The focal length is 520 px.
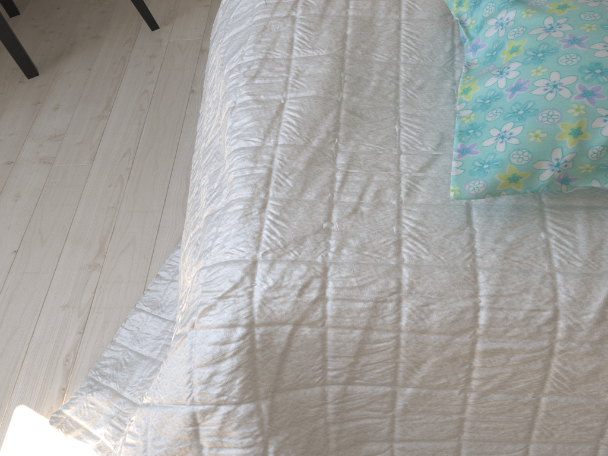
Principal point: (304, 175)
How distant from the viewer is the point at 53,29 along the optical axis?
69.7 inches

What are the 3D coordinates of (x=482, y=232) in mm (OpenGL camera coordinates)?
(203, -65, -595)

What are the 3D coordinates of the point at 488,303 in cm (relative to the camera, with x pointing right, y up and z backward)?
(20, -14, -56)

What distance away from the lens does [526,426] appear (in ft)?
2.02

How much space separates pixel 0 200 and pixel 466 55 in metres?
1.21

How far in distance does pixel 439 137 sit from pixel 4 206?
1.15 meters

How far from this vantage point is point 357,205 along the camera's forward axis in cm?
64

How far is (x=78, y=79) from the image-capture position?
5.26 feet

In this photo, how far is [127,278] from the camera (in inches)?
46.3

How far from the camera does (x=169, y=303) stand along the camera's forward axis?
111cm

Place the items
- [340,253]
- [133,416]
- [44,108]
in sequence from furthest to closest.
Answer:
[44,108] > [133,416] > [340,253]

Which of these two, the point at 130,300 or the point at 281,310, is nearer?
the point at 281,310

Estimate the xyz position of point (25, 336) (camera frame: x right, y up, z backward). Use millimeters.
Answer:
(-594, -344, -1116)

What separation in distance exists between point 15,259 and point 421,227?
3.41 feet

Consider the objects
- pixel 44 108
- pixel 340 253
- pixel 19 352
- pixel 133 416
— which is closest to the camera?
pixel 340 253

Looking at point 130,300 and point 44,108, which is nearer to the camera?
point 130,300

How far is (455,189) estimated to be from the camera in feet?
1.86

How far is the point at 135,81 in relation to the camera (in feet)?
5.16

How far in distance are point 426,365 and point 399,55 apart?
17.1 inches

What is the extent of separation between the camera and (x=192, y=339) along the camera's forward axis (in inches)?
24.0

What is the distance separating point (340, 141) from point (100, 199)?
842 mm

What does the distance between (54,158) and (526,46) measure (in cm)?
124

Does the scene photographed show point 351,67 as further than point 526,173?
Yes
